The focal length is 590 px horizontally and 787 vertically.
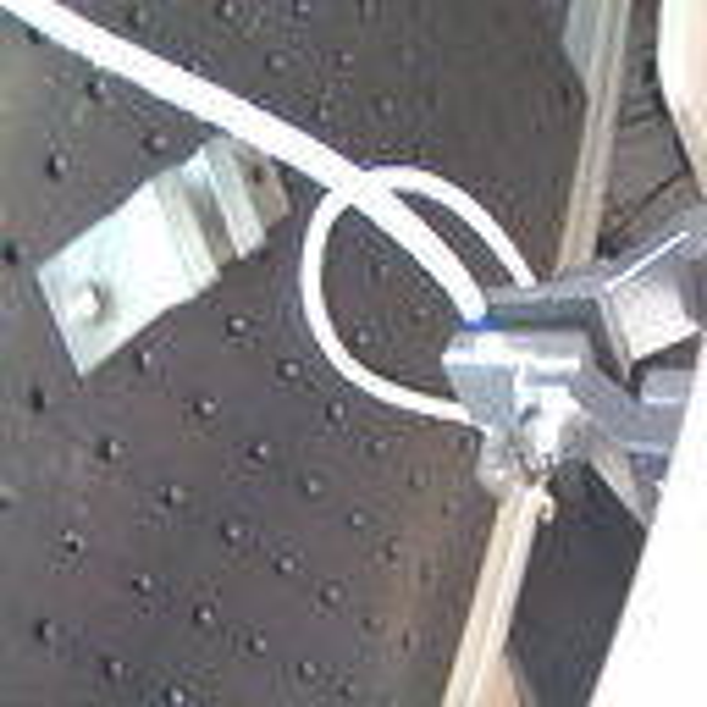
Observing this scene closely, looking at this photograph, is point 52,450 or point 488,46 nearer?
point 52,450

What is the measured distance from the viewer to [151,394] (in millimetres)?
180

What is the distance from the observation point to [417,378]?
24.9 cm

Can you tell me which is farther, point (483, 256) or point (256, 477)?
point (483, 256)

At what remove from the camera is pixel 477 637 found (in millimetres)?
305

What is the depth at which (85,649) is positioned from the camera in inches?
6.49

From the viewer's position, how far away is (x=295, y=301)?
0.697 ft

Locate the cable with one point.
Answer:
(400, 229)

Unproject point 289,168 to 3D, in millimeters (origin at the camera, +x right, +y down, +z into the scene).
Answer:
(-22, -52, 212)

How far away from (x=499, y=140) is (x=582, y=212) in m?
0.11

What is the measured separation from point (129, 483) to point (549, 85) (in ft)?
0.90

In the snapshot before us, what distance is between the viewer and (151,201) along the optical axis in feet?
0.51

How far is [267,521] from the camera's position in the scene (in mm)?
205

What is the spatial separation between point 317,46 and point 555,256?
0.17 meters

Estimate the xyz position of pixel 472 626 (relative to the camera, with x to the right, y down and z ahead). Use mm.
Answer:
(68, 112, 309)

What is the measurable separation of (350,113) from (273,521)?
123 mm

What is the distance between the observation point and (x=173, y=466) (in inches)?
7.25

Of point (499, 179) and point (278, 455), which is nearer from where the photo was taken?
point (278, 455)
